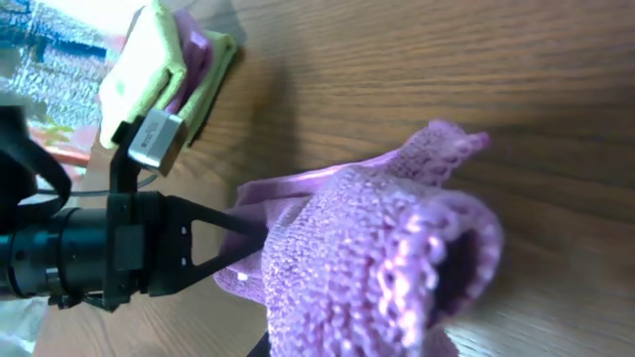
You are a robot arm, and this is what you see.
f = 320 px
Input: How much farther from the camera is the surface at (180, 295) than the surface at (129, 282)? Tell me briefly.
Output: The gap is 155 mm.
Input: Let me know the depth of the surface at (199, 24). Tell me briefly.
Output: Roughly 467 mm from the viewpoint.
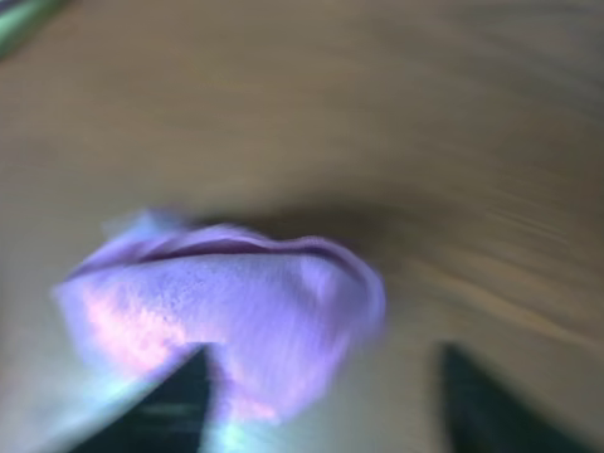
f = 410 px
Input: How much farther from the camera is the surface at (159, 49) than the surface at (449, 283)? Tell me briefly.
Output: The gap is 68 mm.
Input: Let me know the depth of the surface at (475, 180). Tell me briefly.
Output: Roughly 339 mm from the viewpoint.
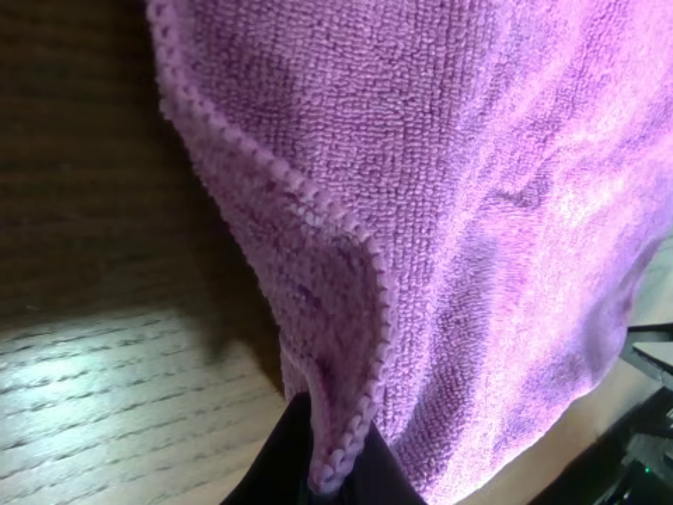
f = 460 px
Input: Let me know the depth of the surface at (79, 173). Tell me briefly.
Output: Roughly 74 mm from the viewpoint.
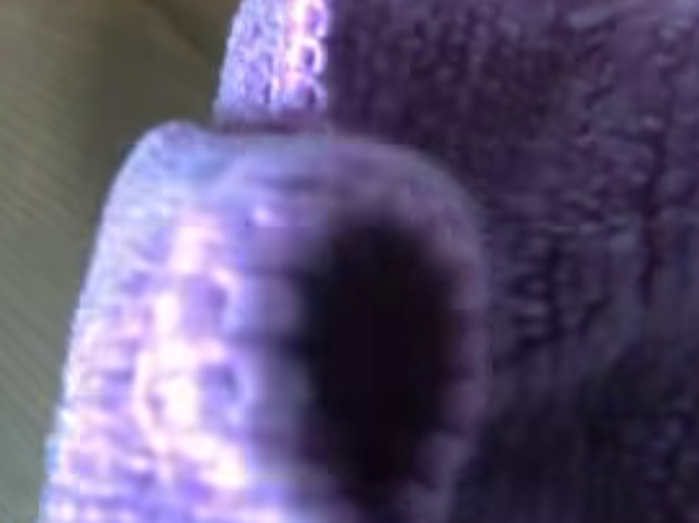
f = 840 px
Input: Let me know the depth of the surface at (187, 441). Tell me briefly.
Output: Roughly 58 mm from the viewpoint.
